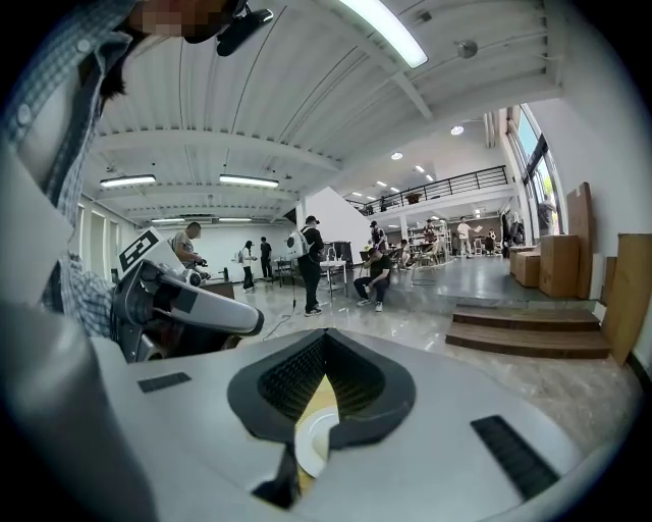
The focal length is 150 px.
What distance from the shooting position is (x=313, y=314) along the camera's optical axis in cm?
239.9

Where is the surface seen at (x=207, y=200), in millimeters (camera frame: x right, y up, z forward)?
(-3498, 1636, 3743)

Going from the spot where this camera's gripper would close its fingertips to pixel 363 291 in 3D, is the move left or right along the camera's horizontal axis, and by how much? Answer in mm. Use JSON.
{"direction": "right", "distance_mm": 644}

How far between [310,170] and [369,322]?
315.4 cm

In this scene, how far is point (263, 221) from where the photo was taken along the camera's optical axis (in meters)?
5.389

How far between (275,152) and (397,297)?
300.0 cm

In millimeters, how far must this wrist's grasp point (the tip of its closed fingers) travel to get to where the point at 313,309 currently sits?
2474

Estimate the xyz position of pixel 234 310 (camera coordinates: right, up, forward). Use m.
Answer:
(-0.076, -0.045, 0.113)

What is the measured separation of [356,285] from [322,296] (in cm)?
99.3

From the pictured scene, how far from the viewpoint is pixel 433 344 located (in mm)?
1238

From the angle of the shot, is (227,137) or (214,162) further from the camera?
(214,162)

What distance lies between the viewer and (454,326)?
131.9 cm

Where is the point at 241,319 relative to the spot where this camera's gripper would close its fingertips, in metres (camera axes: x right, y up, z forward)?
(-0.062, 0.001, 0.006)

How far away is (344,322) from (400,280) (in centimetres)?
149.1

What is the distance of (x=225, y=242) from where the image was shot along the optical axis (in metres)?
4.938

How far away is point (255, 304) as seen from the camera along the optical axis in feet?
10.255

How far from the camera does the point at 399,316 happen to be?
6.412 feet

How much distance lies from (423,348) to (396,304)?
1.065 m

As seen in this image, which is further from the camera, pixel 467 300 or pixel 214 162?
pixel 214 162

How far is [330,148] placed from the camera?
2.408m

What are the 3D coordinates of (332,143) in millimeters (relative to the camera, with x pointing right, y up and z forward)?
(107, 1904, 2272)

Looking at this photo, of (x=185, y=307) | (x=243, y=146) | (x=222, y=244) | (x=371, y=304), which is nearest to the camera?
(x=185, y=307)

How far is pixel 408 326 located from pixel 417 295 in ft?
1.829

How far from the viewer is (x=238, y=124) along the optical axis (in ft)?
5.063

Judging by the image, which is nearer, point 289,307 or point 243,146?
point 243,146

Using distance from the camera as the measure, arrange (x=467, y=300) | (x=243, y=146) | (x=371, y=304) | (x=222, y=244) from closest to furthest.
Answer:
1. (x=467, y=300)
2. (x=243, y=146)
3. (x=371, y=304)
4. (x=222, y=244)

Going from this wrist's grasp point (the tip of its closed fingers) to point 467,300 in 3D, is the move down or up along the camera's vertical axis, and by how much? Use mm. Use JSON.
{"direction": "down", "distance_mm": 487}
